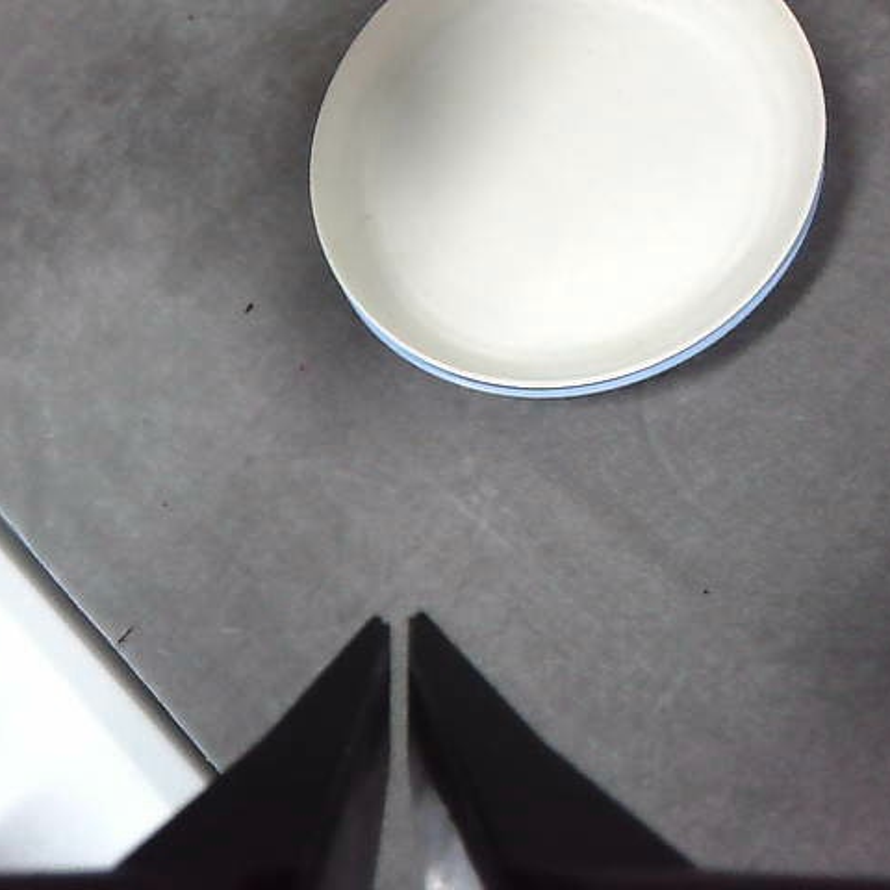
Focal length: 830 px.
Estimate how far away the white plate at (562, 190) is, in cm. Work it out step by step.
Real span ≈ 19.8 cm
Edges: (312, 198), (814, 198)
Apparent span = 814 - 312 = 502 px
Depth = focal length × real span / apparent span = 830 × 19.8 / 502 = 32.7 cm
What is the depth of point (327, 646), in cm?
33.9
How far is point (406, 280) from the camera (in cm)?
36.0
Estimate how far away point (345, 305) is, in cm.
38.1
